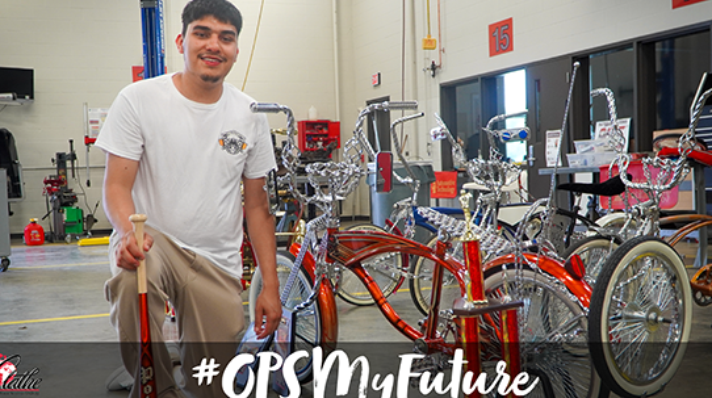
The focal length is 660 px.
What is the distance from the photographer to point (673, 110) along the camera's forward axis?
23.4 feet

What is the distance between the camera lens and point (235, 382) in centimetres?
246

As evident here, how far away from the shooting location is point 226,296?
1.92m

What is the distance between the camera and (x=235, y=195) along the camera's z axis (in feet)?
6.50

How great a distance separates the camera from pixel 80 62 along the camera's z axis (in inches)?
409

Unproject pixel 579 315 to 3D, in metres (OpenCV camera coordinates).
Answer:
(0.60, 0.31, 1.74)

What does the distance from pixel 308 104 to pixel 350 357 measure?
29.9 ft

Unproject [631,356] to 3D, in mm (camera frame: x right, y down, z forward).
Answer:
(733, 420, 1738)

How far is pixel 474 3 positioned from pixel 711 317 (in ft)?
21.1

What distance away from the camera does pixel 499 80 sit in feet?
29.5

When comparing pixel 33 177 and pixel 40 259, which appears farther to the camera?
pixel 33 177

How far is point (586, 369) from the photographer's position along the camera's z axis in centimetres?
180

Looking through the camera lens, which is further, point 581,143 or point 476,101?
point 476,101

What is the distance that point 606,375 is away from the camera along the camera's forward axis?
1634 mm

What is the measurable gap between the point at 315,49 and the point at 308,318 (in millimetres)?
9769

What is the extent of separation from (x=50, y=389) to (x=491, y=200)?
6.18 feet

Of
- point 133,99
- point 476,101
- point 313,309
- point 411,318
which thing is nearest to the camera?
point 133,99

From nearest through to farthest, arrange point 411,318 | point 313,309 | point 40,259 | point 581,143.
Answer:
point 313,309 → point 411,318 → point 581,143 → point 40,259

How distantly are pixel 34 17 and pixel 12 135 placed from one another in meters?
1.94

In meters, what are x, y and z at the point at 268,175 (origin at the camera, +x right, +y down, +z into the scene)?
(-0.29, -0.08, 2.21)

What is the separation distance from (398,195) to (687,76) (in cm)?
358

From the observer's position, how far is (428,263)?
144 inches

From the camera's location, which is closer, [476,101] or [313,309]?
[313,309]
